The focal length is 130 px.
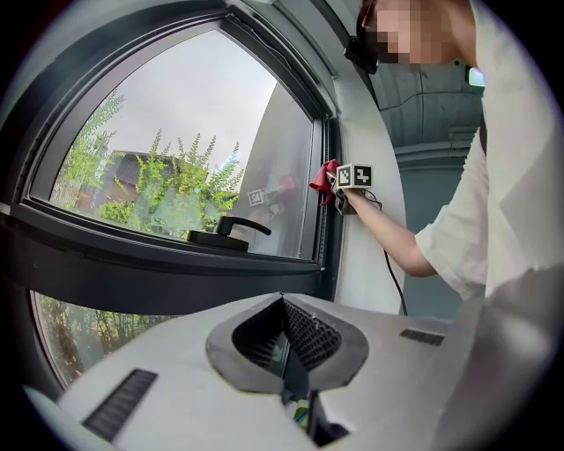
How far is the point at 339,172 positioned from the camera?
34.8 centimetres

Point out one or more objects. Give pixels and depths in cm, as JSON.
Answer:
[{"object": "cloth", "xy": [322, 177], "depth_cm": 45.9}]

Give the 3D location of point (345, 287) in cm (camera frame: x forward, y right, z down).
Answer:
(41.7, 22.8, 21.1)

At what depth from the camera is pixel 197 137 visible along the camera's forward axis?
241 mm

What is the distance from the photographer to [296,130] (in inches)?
21.29

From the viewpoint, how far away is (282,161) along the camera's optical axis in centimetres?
48.2

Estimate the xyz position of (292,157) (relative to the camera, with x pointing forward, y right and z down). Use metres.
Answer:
(0.525, 0.051, -0.301)

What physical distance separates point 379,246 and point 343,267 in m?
0.145

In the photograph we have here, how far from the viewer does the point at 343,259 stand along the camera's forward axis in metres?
0.448

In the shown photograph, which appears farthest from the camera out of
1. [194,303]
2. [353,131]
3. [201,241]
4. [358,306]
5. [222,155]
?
[353,131]

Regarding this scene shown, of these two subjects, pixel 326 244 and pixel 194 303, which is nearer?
pixel 194 303

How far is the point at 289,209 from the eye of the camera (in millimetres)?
527

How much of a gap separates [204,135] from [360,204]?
43.9cm

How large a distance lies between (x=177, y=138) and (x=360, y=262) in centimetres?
61.3

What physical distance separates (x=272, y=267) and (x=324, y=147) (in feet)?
1.838

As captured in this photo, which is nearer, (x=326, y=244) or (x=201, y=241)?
(x=201, y=241)

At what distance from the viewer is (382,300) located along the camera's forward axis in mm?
328

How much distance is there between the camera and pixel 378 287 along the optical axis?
34.8 cm
